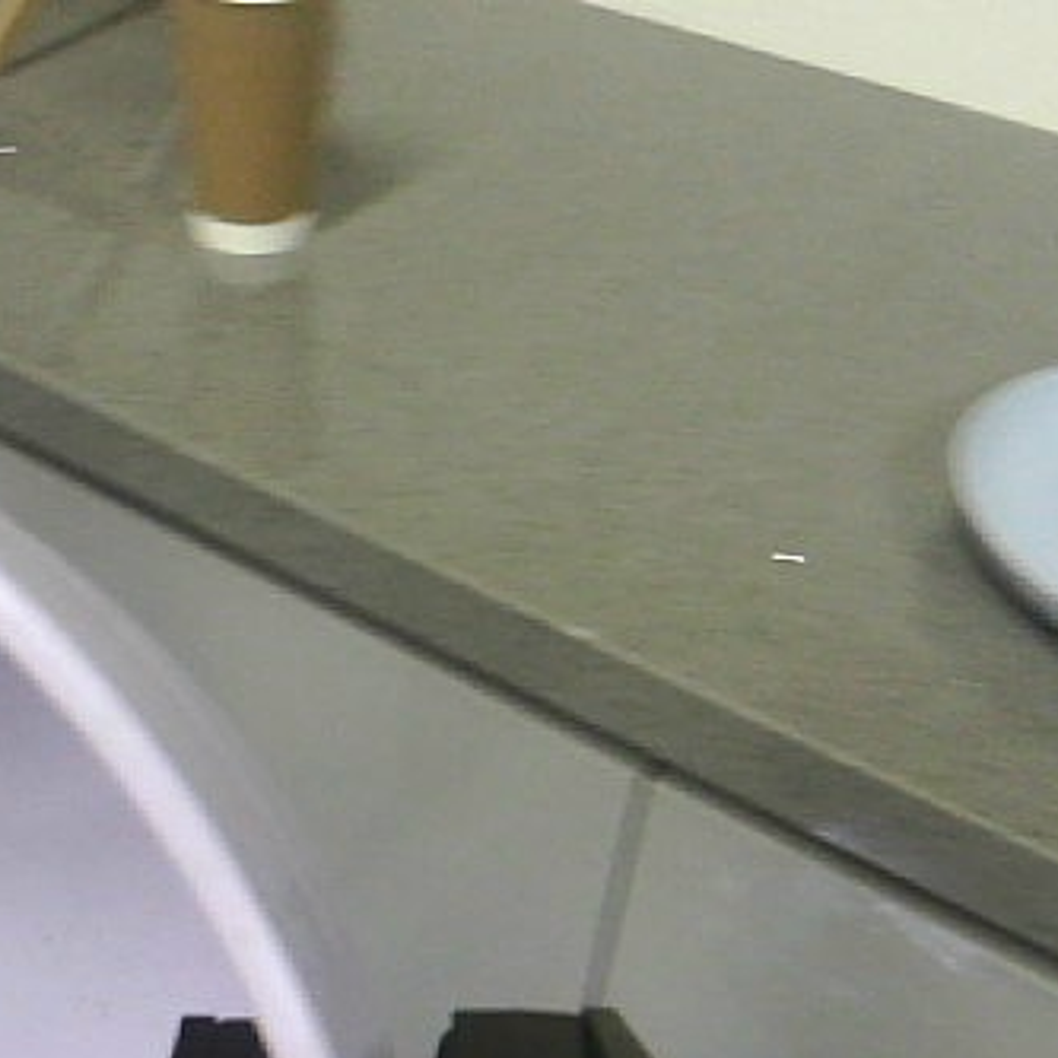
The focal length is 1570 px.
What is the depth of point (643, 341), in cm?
79.8
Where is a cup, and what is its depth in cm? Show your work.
Location: (252, 55)
Edge pixels: (189, 127), (319, 127)
Size in the image = 319 - 189 = 130 px
True size ≈ 6.9 cm
Depth = focal length × true size / size in the image = 1570 × 6.9 / 130 = 83.3 cm
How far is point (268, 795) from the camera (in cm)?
10.5
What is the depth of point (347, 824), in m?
0.787
